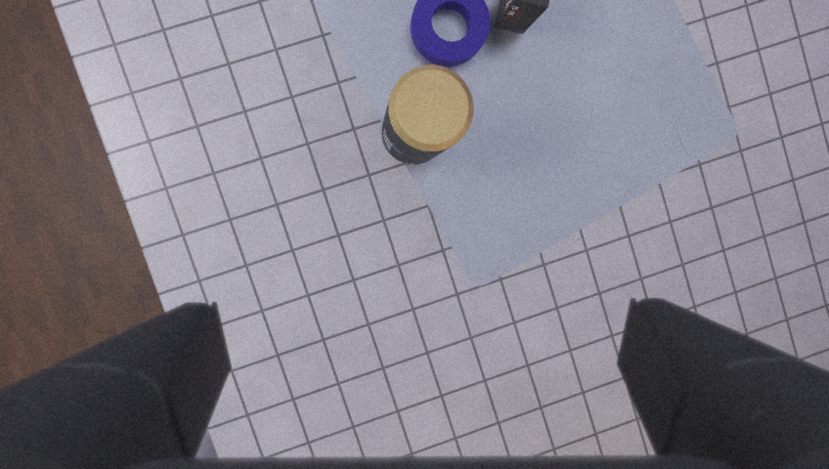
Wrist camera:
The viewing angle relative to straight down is 6°.
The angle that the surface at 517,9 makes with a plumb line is 0°.
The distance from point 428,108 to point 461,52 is 14cm.
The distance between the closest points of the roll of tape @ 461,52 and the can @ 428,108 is 3cm.
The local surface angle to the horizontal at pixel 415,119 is 0°.
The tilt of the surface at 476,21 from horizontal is 1°.
